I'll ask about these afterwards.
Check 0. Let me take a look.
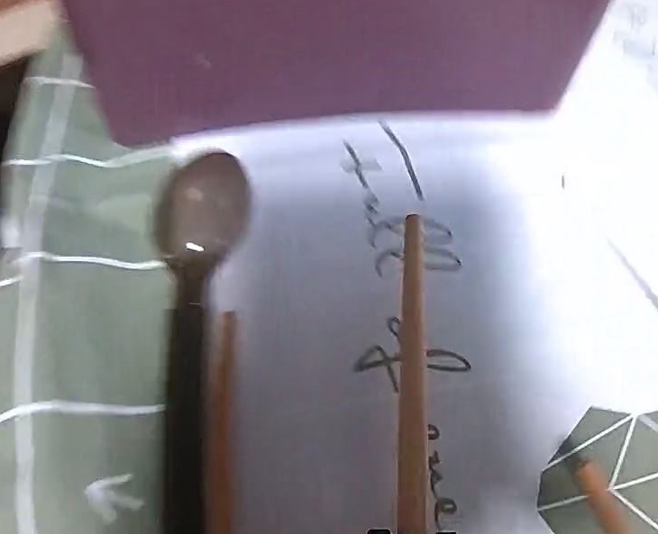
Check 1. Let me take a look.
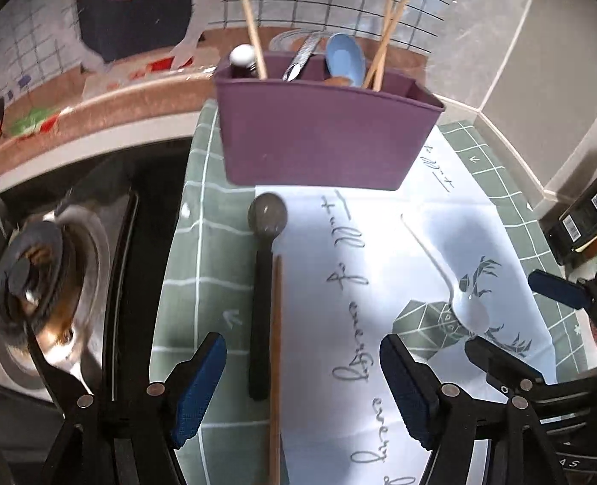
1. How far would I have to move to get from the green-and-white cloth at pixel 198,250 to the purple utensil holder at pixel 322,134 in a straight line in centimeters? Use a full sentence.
The 3D distance between the green-and-white cloth at pixel 198,250 and the purple utensil holder at pixel 322,134 comes to 12.9 centimetres.
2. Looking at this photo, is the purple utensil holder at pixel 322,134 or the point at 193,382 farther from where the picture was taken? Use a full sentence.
Of the purple utensil holder at pixel 322,134 and the point at 193,382, the more distant from the viewpoint is the purple utensil holder at pixel 322,134.
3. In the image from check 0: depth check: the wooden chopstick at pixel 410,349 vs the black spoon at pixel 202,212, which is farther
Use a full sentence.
Of the wooden chopstick at pixel 410,349 and the black spoon at pixel 202,212, the one farther from the camera is the black spoon.
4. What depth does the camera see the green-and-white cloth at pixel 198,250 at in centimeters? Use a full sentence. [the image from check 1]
The green-and-white cloth at pixel 198,250 lies at roughly 17.7 centimetres from the camera.
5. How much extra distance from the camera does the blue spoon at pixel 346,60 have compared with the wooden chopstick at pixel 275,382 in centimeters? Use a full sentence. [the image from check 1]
How much farther the blue spoon at pixel 346,60 is than the wooden chopstick at pixel 275,382 from the camera: 4.9 centimetres.
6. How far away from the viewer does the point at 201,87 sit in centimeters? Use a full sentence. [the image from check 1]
The distance between the camera and the point at 201,87 comes out to 28.9 centimetres.
